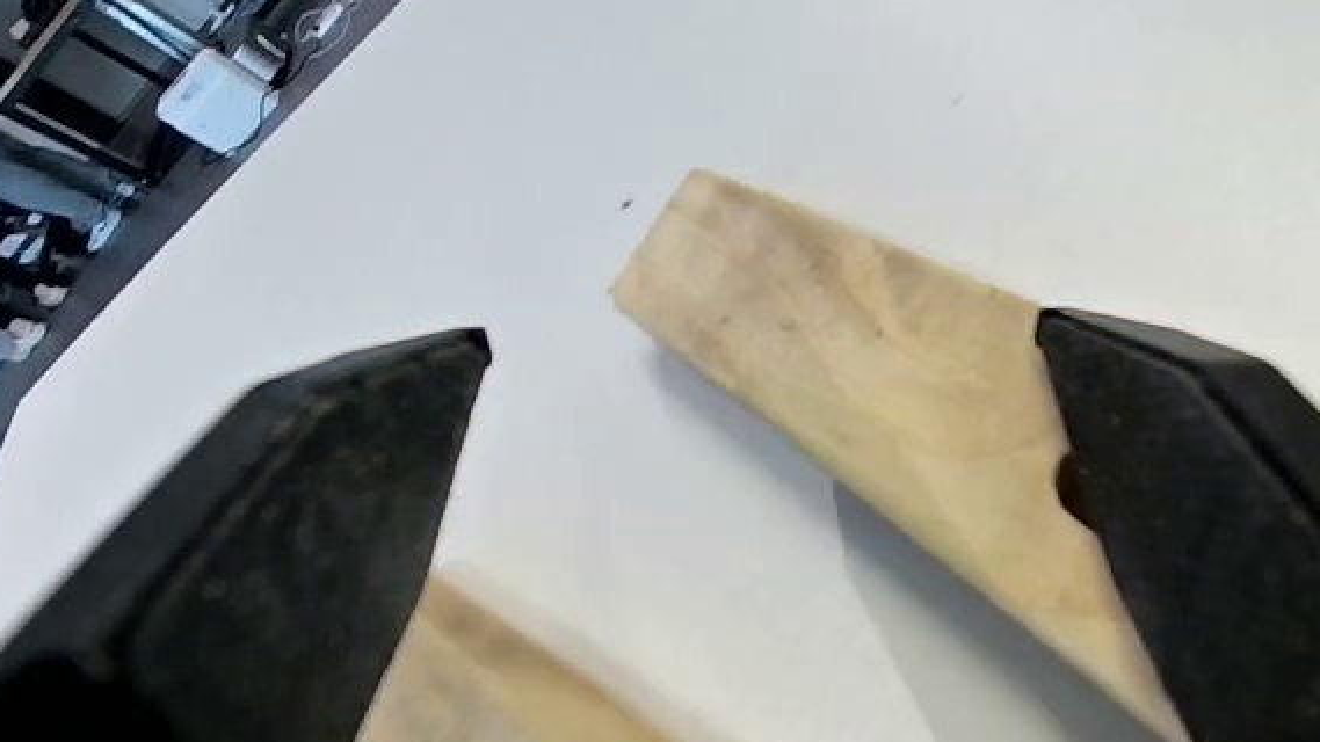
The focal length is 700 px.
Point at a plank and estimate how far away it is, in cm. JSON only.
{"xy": [887, 358], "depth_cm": 11.3}
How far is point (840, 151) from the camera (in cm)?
15.8
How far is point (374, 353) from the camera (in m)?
0.080
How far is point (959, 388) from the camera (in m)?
0.104
